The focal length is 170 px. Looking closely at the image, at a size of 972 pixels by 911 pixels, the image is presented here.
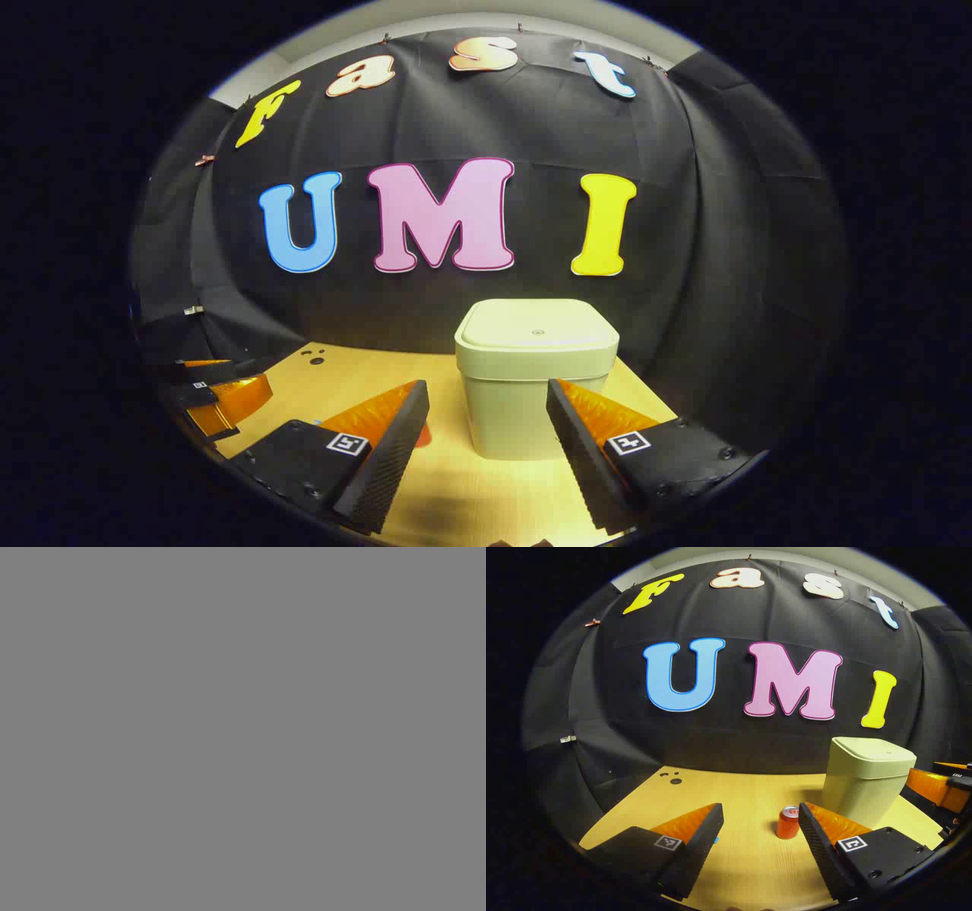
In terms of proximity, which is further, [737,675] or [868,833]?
[737,675]

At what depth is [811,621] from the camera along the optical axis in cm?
43.3

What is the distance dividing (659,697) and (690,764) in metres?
0.38

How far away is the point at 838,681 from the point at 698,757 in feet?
2.31

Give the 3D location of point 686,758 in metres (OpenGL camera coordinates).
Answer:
(-0.207, -0.159, -0.741)

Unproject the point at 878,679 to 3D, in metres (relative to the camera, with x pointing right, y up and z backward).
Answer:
(0.619, 0.259, -0.439)

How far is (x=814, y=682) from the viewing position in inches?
20.30

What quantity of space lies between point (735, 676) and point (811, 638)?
342mm

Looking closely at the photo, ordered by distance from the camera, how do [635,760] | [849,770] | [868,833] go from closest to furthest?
[868,833]
[849,770]
[635,760]

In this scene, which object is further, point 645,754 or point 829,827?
point 645,754

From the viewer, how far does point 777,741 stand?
63.2 cm

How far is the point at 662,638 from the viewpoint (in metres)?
0.53

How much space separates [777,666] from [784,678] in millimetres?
61

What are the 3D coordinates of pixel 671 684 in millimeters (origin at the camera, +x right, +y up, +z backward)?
(-232, 196, -592)

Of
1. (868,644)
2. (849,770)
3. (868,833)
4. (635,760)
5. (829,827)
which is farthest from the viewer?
(635,760)

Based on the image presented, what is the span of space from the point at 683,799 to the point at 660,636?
2.387 feet

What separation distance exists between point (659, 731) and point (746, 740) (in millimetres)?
386

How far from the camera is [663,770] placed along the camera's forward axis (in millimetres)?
751

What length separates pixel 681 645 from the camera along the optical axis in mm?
537

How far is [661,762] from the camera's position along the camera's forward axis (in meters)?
0.76

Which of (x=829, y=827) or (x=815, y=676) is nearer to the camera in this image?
(x=829, y=827)

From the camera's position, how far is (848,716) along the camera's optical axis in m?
0.53

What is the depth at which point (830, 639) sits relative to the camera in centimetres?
44.2
